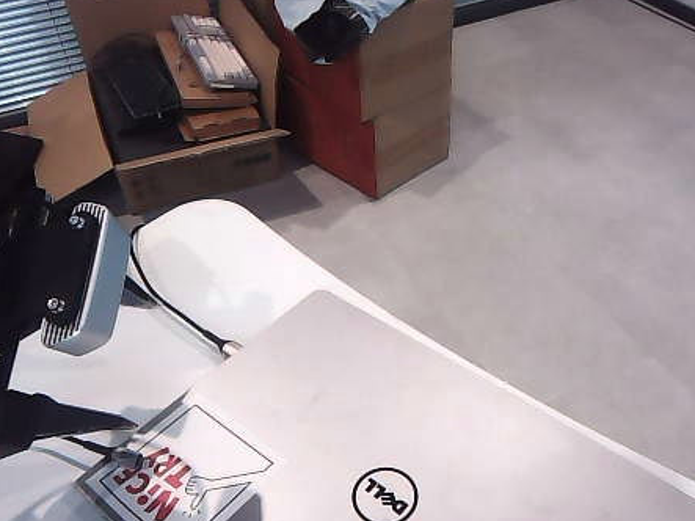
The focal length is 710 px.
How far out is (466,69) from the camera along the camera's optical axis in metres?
2.406

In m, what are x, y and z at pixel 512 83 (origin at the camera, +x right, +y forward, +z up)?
(0.530, 2.310, 0.566)

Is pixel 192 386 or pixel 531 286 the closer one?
pixel 192 386

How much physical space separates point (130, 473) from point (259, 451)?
8.1cm

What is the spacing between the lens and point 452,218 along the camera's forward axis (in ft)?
5.879

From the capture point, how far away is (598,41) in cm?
250.4

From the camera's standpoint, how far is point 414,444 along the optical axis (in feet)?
1.492

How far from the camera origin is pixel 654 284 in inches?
61.52

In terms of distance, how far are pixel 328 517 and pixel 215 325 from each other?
210 millimetres

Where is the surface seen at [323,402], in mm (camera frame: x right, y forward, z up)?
(-16, 486, -98)

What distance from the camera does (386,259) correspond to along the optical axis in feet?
5.551

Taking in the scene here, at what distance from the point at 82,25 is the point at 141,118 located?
457 mm

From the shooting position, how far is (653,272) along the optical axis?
62.77 inches

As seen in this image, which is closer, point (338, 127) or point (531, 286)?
point (531, 286)

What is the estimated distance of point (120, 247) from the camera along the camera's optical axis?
0.362 meters

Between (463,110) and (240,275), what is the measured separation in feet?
5.611

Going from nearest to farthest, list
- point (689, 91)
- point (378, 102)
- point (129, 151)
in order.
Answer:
point (378, 102) → point (129, 151) → point (689, 91)

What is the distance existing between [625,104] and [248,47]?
112.9 cm

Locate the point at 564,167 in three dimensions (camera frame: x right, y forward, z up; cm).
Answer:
(59.0, 193.8, 25.4)

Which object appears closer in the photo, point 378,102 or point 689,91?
point 378,102

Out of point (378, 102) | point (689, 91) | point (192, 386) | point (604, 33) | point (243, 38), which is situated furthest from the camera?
point (604, 33)

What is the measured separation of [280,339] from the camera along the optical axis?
1.750 feet

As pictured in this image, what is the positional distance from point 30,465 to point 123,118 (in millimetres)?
1586
